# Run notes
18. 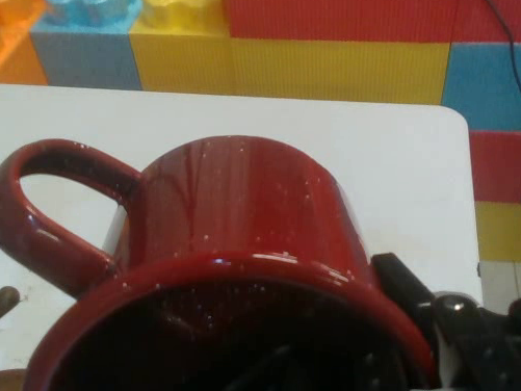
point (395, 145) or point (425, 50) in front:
point (395, 145)
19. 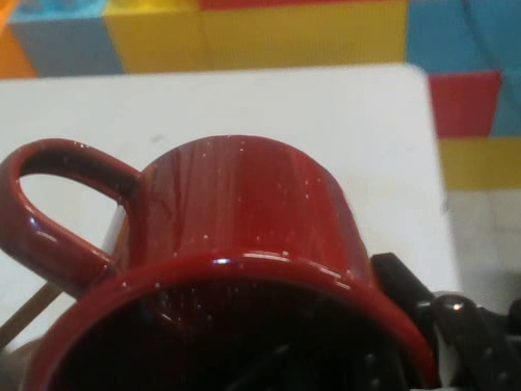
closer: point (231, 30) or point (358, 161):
point (358, 161)
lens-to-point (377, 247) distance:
516 mm
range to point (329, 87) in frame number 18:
920 mm
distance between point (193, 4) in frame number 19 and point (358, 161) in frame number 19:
475 mm
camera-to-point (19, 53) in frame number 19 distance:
987 mm
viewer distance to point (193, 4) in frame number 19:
932 mm
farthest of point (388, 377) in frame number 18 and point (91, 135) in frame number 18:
point (91, 135) in frame number 18
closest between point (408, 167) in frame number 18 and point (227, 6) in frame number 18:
point (408, 167) in frame number 18
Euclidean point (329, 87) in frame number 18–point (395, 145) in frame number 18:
379 mm
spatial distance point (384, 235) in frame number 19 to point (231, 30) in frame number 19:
534 mm
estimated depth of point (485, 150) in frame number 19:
1154 mm
